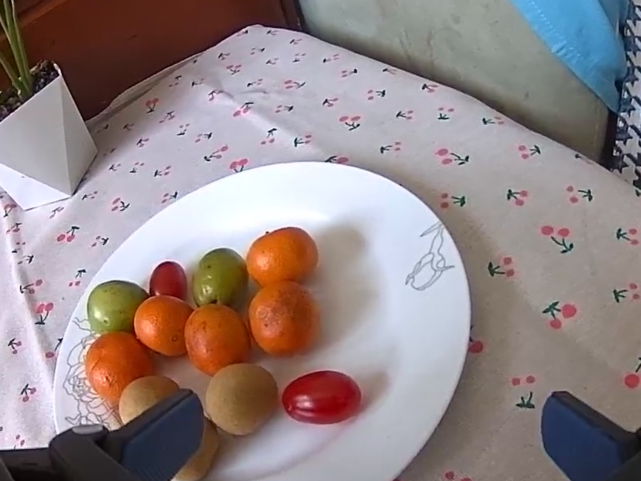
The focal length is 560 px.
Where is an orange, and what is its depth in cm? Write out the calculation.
Pixel: (282, 315)
Opposite edges: (277, 283), (290, 354)
Size in the image = sqrt((290 - 277)^2 + (354 - 283)^2) = 72 px
Actual size ≈ 2.9 cm
Depth = focal length * actual size / size in the image = 560 * 2.9 / 72 = 22.6 cm
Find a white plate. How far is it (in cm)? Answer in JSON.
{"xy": [389, 288], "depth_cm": 24.3}
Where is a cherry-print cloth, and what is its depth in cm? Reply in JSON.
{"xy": [603, 298], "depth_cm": 22.6}
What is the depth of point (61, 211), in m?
0.364
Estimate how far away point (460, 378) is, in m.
0.217
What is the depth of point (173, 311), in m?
0.234
